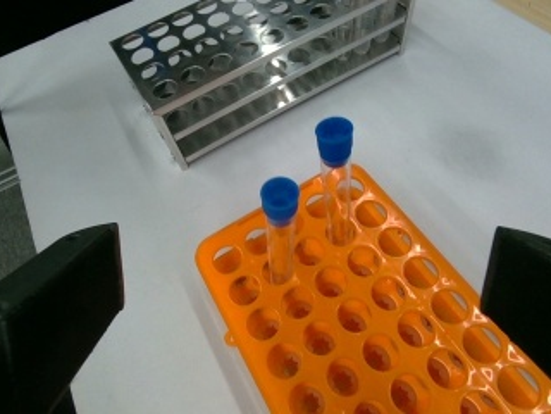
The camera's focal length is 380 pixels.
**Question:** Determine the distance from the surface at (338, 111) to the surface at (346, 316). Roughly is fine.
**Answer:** 8 inches

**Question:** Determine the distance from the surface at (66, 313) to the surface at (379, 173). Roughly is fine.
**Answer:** 11 inches

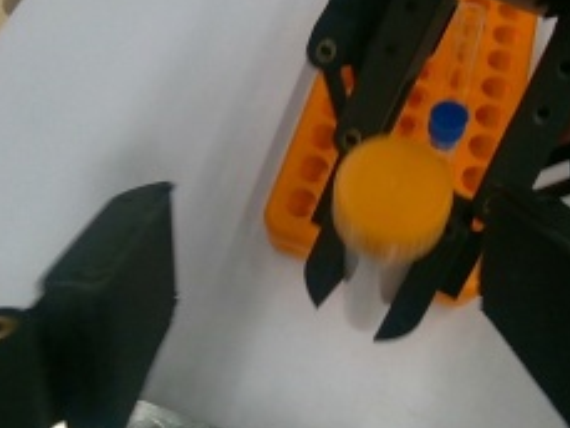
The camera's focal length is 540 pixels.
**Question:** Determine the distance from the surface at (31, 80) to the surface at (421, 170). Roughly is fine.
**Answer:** 15 inches

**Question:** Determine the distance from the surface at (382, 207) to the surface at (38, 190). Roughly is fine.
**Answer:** 13 inches

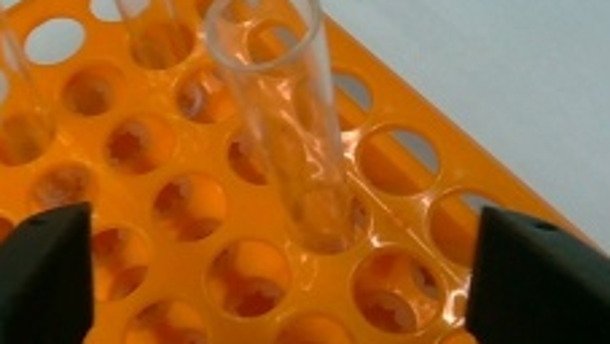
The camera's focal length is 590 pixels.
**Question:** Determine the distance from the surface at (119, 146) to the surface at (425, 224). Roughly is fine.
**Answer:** 3 inches

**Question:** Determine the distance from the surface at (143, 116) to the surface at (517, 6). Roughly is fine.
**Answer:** 6 inches

